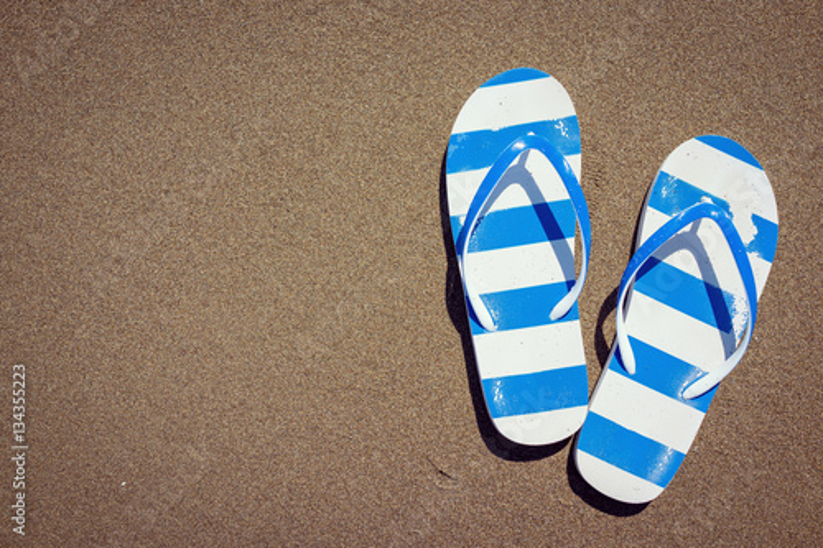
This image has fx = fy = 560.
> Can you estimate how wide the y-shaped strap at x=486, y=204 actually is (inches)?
3.2 inches
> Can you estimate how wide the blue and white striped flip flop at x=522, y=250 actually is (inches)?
3.7 inches
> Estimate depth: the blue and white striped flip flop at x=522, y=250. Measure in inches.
15.8 inches
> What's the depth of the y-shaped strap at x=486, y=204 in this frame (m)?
0.399 metres
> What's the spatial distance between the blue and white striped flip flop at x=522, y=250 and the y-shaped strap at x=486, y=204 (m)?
0.042 metres
